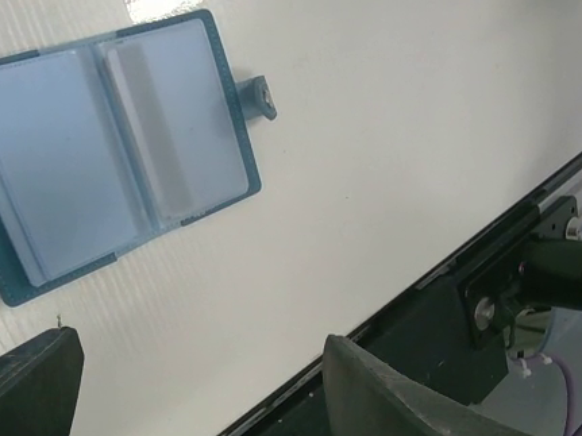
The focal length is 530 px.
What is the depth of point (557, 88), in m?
0.490
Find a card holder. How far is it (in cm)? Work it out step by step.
Position in the image: (100, 143)
Edge pixels: (55, 47), (143, 243)
Apparent span = √((143 - 55)² + (243 - 47)²) = 215 px
Physical span ≈ 9.9 cm
Distance = focal length · physical span / apparent span = 530 · 9.9 / 215 = 24.4 cm
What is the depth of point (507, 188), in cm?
46.9
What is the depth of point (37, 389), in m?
0.115
